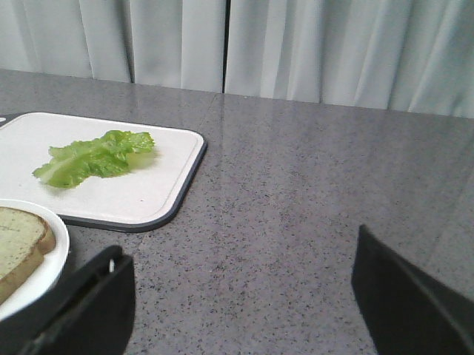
Is the white plate at (x=45, y=276) further left than the gripper is? Reply YES or NO.
Answer:
YES
In the gripper's frame of reference, is the white plate at (x=45, y=276) up or down from the jaws' axis, and how much? In inches, please. Digits only. Positive means down.
Answer:
5.0
Is the bread slice positioned to the left or right of the gripper in this frame?
Answer:
left
distance from camera to the bread slice? In inches, please. Digits only.
Answer:
13.1
